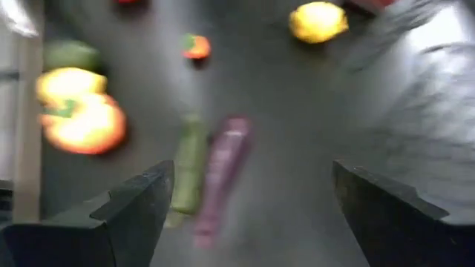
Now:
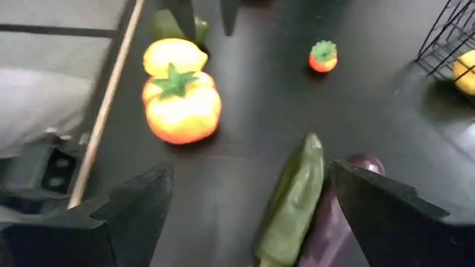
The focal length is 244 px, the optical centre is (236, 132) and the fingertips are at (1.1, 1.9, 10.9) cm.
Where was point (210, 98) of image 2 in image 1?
[103, 114]
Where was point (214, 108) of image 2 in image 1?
[111, 119]
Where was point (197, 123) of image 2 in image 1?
[101, 134]
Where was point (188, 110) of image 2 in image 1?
[88, 126]
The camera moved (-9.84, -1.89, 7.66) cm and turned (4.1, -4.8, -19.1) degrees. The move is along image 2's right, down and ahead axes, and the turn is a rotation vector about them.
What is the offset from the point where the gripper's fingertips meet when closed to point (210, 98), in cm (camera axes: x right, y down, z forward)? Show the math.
Same point in image 1: (103, 114)
Lens distortion: small
Corrected for the turn = (103, 114) rotated by (-4.1, 4.8, 19.1) degrees = (139, 94)
Parallax in x = 139 - 210 = -71 px
Pixels from centre = 139 - 236 = -97 px
Depth = (focal length × move right - pixels from centre × move ahead) / parallax = (244 × (-9.84) - (-97) × 7.66) / (-71) = (-2400.96 - (-743.02)) / (-71) = -1657.94 / (-71) = 23.4 cm
Right of the camera = (x - centre x) × depth / focal length = (210 - 236) × 23.4 / 244 = -2.5 cm
Down from the camera = (y - centre y) × depth / focal length = (98 - 132) × 23.4 / 244 = -3.3 cm
Offset = (right, down, depth) - fingertips = (-2.5, -3.3, 23.4) - (1.1, 1.9, 10.9) = (-3.6, -5.2, 12.5) cm
Would the fingertips close on that exact spot? no
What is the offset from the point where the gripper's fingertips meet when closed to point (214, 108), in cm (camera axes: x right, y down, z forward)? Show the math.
Same point in image 1: (111, 119)
Lens distortion: small
Corrected for the turn = (111, 119) rotated by (-4.1, 4.8, 19.1) degrees = (144, 101)
Parallax in x = 144 - 214 = -70 px
Pixels from centre = 144 - 236 = -92 px
Depth = (focal length × move right - pixels from centre × move ahead) / parallax = (244 × (-9.84) - (-92) × 7.66) / (-70) = (-2400.96 - (-704.72)) / (-70) = -1696.24 / (-70) = 24.2 cm
Right of the camera = (x - centre x) × depth / focal length = (214 - 236) × 24.2 / 244 = -2.2 cm
Down from the camera = (y - centre y) × depth / focal length = (108 - 132) × 24.2 / 244 = -2.4 cm
Offset = (right, down, depth) - fingertips = (-2.2, -2.4, 24.2) - (1.1, 1.9, 10.9) = (-3.3, -4.3, 13.3) cm
Would the fingertips close on that exact spot? no
